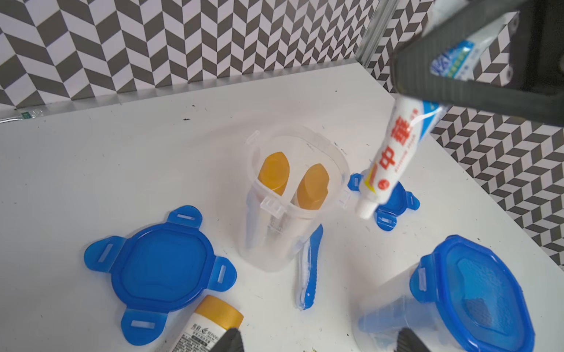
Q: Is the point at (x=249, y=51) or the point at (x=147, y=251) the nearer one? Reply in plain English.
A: Of the point at (x=249, y=51) and the point at (x=147, y=251), the shallower in depth is the point at (x=147, y=251).
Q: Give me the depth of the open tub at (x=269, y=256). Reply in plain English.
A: The depth of the open tub at (x=269, y=256) is 24.8 cm.
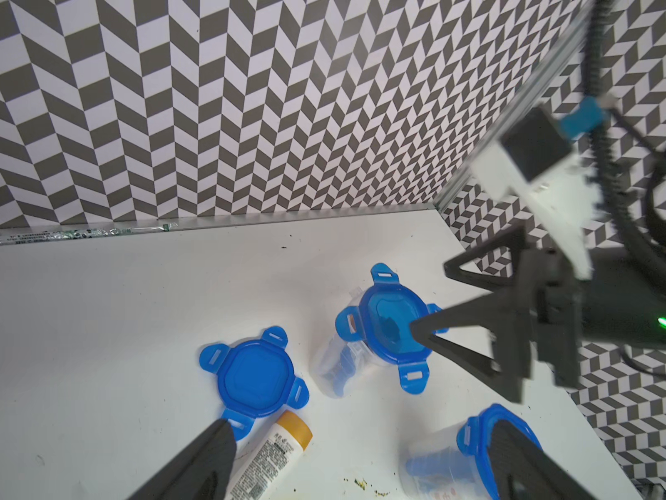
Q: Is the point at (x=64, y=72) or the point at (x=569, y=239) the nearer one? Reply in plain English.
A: Of the point at (x=64, y=72) and the point at (x=569, y=239), the shallower in depth is the point at (x=569, y=239).
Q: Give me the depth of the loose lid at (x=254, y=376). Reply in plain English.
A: The depth of the loose lid at (x=254, y=376) is 32.8 cm.
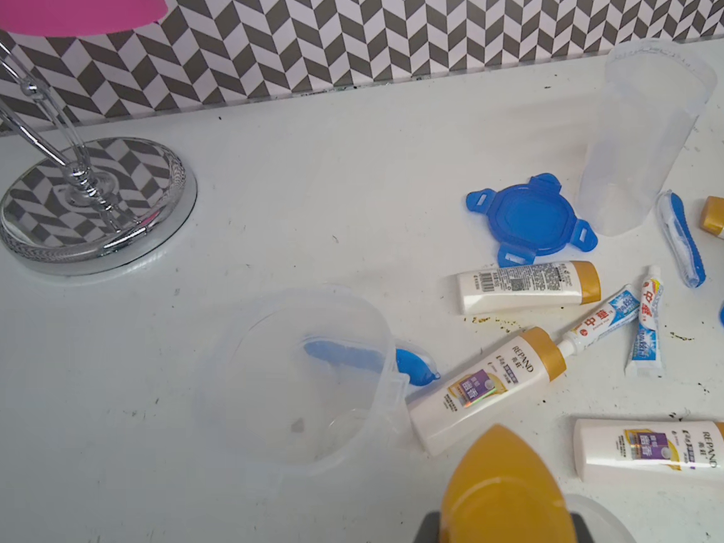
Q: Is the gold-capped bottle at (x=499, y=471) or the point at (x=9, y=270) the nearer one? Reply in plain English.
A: Of the gold-capped bottle at (x=499, y=471) and the point at (x=9, y=270), the shallower in depth is the gold-capped bottle at (x=499, y=471).
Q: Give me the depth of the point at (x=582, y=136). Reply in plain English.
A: The depth of the point at (x=582, y=136) is 44.7 cm.
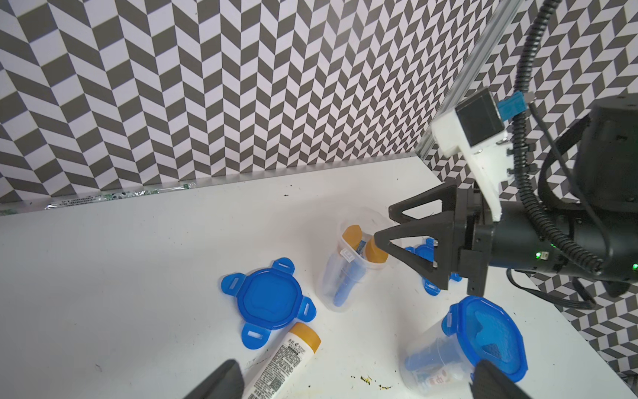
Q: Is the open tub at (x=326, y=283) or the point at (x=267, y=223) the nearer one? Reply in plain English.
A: Of the open tub at (x=326, y=283) and the point at (x=267, y=223), the shallower in depth is the open tub at (x=326, y=283).
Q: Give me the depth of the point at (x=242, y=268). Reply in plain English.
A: The depth of the point at (x=242, y=268) is 37.6 cm.
